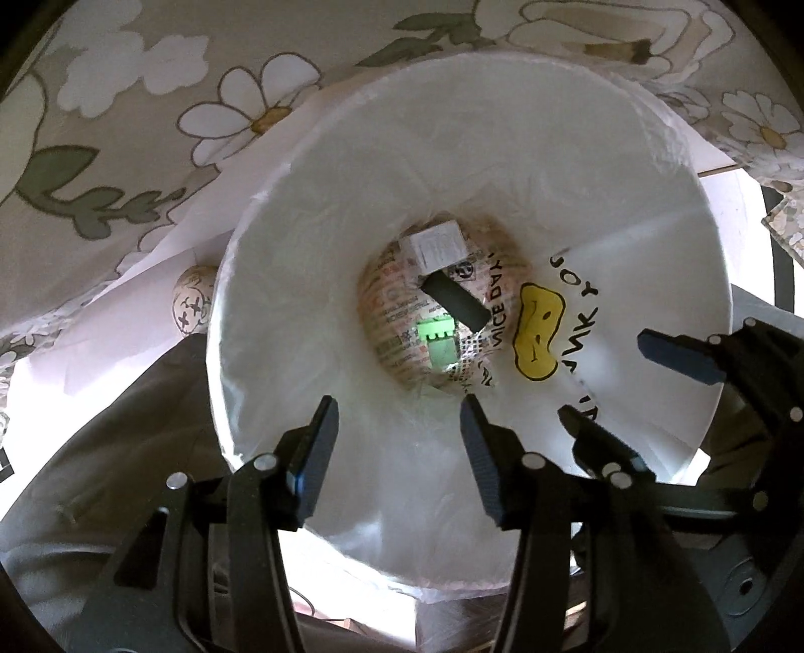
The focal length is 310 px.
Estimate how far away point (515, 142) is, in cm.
13.3
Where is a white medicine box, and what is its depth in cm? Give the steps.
Position in the image: (438, 245)
Opposite edges: (408, 258), (464, 237)
Span in the image = sqrt((464 - 408)^2 + (258 - 237)^2) = 60 px
Physical span: about 6.3 cm
Depth = focal length * physical span / span in the image = 310 * 6.3 / 60 = 32.5 cm
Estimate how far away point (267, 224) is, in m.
0.09
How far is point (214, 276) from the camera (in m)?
0.34
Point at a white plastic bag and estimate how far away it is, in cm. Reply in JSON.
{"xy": [628, 166], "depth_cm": 10.7}
